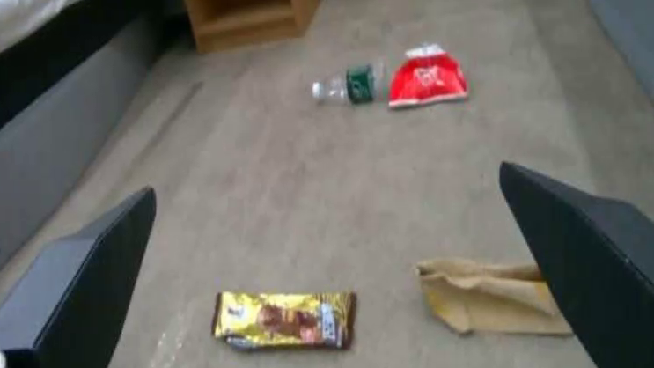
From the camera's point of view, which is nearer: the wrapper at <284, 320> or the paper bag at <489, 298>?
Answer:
The paper bag
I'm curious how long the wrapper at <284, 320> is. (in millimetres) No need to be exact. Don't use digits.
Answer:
Two hundred three millimetres
